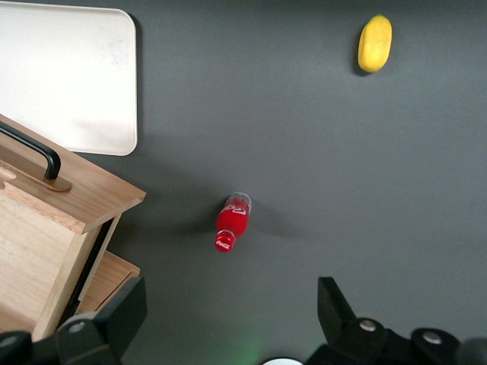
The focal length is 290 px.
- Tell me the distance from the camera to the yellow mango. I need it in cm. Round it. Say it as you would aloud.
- Forty-eight centimetres.
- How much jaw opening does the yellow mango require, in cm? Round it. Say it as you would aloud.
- Five centimetres.
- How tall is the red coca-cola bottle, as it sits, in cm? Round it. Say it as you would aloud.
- Nineteen centimetres.
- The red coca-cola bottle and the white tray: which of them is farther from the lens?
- The white tray.
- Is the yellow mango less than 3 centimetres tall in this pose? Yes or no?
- No.
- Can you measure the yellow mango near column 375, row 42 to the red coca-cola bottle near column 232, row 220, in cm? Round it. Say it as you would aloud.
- Thirty-eight centimetres.
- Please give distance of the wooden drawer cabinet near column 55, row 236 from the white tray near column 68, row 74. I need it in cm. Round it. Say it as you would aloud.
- Thirty-four centimetres.
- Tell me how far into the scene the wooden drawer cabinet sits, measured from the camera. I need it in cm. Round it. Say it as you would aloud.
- Forty-two centimetres.
